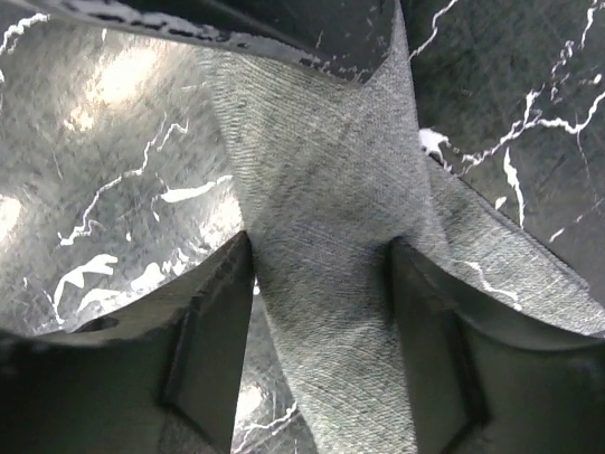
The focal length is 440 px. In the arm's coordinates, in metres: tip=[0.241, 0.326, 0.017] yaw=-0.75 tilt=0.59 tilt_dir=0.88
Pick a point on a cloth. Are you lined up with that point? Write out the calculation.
Cloth: pixel (334, 177)
Where the gripper would land: (318, 247)
Gap right in the image ≈ 0.007 m
Gap up in the image ≈ 0.028 m
Image right, in the arm's axes = (cos(yaw), sin(yaw)) = (cos(-0.75), sin(-0.75)) = (0.732, -0.682)
Image up, in the arm's axes = (-sin(yaw), cos(yaw)) = (0.682, 0.732)
Move = gap right * image right + gap up * image up = 0.007 * (0.732, -0.682) + 0.028 * (0.682, 0.732) = (0.024, 0.016) m
Target = tip + move = (0.241, 0.326) + (0.024, 0.016) = (0.265, 0.342) m
Distance to move = sqrt(0.024^2 + 0.016^2) = 0.029 m
Lined up (within 0.02 m)? 0.029 >= 0.02, so no
